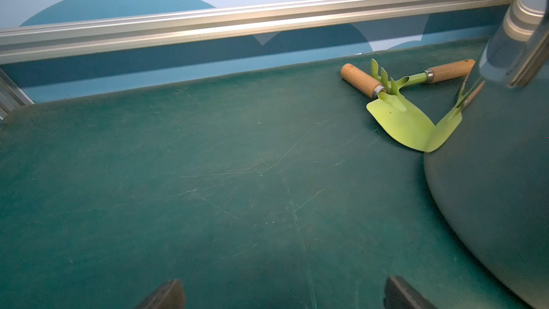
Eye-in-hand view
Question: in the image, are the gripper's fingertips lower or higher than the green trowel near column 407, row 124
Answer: lower

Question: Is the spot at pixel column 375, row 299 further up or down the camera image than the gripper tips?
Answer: down

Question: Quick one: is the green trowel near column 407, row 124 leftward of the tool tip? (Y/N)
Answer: N

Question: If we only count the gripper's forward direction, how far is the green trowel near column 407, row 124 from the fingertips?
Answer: 7.2 in

